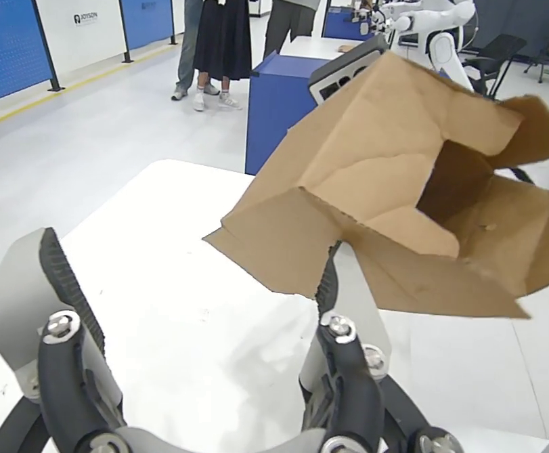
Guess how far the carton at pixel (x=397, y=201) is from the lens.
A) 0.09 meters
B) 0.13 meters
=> B
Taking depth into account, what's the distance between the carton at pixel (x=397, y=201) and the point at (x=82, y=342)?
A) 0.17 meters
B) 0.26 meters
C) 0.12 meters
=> C
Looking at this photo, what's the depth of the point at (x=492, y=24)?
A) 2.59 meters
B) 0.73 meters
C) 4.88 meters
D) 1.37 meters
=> C
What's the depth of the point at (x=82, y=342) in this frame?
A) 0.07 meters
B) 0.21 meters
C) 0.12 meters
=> A
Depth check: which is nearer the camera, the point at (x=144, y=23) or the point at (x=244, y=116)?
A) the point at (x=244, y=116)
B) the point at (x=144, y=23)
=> A
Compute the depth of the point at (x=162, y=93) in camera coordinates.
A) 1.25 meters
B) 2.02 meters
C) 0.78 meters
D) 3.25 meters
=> D
